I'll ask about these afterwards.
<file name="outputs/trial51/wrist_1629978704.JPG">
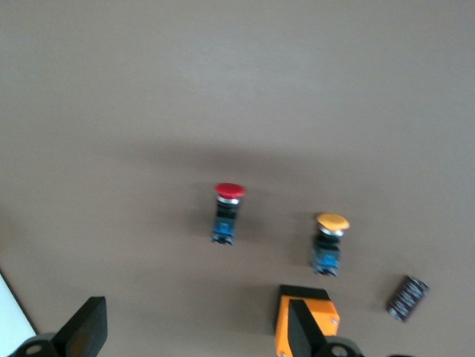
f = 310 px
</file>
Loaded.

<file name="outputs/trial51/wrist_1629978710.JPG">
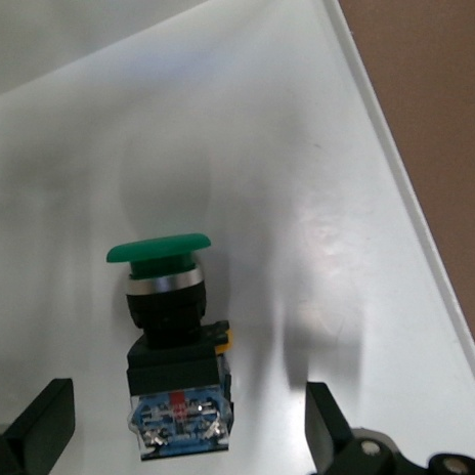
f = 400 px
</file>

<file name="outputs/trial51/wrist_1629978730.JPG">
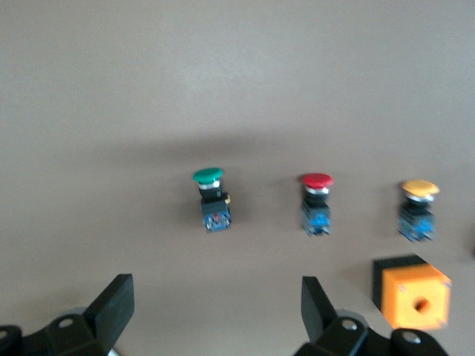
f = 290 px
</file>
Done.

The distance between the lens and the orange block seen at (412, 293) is 15 inches.
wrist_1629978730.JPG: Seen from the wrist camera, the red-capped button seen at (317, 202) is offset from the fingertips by 4 inches to the right.
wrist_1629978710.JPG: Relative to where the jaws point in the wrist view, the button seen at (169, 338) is 1 inch up.
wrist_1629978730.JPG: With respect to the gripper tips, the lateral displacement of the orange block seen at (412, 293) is 10 inches to the right.
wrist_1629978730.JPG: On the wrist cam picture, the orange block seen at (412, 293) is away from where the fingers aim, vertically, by 5 inches down.
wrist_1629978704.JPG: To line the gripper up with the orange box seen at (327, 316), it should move 6 inches to the right and 5 inches down.
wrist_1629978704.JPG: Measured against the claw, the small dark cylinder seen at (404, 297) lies right.
